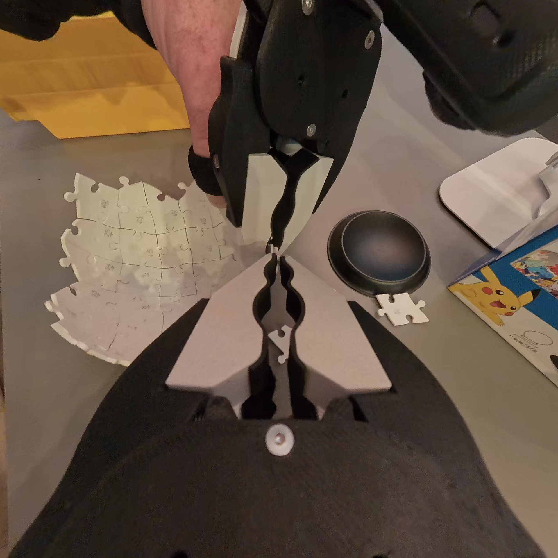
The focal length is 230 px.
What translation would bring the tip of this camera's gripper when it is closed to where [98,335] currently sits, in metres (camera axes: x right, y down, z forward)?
(-0.102, 0.046, -0.021)

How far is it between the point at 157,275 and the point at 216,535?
0.175 metres

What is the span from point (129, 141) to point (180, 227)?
6.86 inches

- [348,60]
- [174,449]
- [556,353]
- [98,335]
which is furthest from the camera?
[556,353]

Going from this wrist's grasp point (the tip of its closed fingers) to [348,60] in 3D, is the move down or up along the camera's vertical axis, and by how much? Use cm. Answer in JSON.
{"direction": "up", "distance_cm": 8.3}

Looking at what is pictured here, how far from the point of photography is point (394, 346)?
0.076 metres

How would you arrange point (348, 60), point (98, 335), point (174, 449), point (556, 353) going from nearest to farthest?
point (174, 449) < point (348, 60) < point (98, 335) < point (556, 353)

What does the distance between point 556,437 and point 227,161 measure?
264 millimetres

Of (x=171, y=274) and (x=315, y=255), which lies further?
(x=315, y=255)

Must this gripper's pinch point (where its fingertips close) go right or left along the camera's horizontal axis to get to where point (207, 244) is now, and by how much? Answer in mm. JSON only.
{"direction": "left", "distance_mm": 60}

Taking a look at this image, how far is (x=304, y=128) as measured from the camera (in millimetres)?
114

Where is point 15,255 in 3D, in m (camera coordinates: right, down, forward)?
(-0.242, -0.022, 0.215)

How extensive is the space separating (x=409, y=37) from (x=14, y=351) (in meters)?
0.292

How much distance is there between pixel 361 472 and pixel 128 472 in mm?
45

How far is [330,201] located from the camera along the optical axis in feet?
0.779

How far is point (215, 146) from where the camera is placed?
10.4 cm

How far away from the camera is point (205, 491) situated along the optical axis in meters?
0.043

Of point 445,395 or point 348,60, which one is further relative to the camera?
point 348,60

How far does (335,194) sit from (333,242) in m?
0.062

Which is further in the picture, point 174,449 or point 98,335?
point 98,335

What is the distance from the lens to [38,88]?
8.86 inches

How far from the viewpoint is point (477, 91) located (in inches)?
2.17

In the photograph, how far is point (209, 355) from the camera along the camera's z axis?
0.072 m

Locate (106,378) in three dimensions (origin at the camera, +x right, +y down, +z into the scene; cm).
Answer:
(-12.7, 7.3, 17.2)

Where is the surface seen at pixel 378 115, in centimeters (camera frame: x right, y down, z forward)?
(12.4, -20.2, 29.0)

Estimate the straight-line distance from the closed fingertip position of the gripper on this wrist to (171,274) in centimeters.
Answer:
9.6

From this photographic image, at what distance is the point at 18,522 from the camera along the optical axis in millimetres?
140
